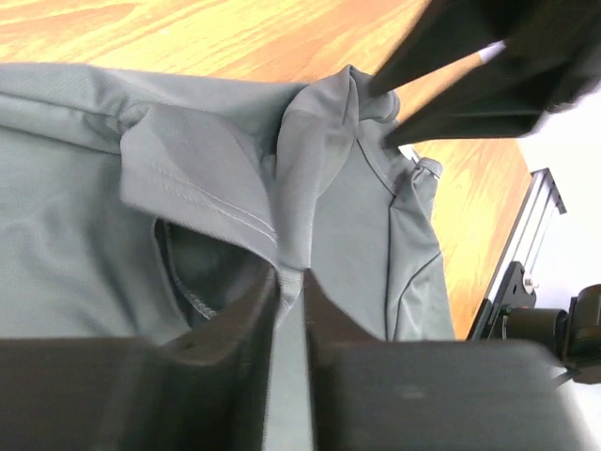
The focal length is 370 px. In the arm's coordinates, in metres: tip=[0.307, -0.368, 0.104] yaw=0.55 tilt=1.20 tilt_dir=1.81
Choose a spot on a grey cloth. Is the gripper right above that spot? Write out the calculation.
Grey cloth: at (151, 187)
Going straight down, the gripper lands at: (210, 286)
Gap right in the image ≈ -0.047 m
Gap up in the image ≈ 0.037 m
Image right, in the arm's axes = (cos(yaw), sin(yaw)) = (cos(0.55), sin(0.55)) = (0.853, 0.523)
Image up, in the arm's axes = (-sin(yaw), cos(yaw)) = (-0.523, 0.853)
Move = gap right * image right + gap up * image up = -0.047 * (0.853, 0.523) + 0.037 * (-0.523, 0.853) = (-0.059, 0.007) m
Target = tip + move = (0.307, -0.368) + (-0.059, 0.007) = (0.248, -0.361) m
Length of the move = sqrt((-0.059)^2 + 0.007^2) = 0.059 m
Lined up (within 0.02 m)? 0.059 >= 0.02, so no
